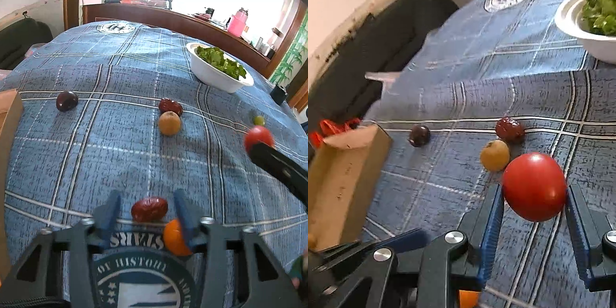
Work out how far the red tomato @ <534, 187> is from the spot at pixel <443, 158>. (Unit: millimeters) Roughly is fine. As the crow flies, the red tomato @ <534, 187> to the spot at pixel <443, 158> is 177 mm.
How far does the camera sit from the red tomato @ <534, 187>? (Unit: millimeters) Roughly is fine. The distance from the camera to the red tomato @ <534, 187> is 103 mm.
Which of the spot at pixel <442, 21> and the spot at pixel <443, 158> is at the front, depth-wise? Out of the spot at pixel <442, 21> and the spot at pixel <443, 158>, closest to the camera is the spot at pixel <443, 158>.
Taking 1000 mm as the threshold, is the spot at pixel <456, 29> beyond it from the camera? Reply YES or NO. NO
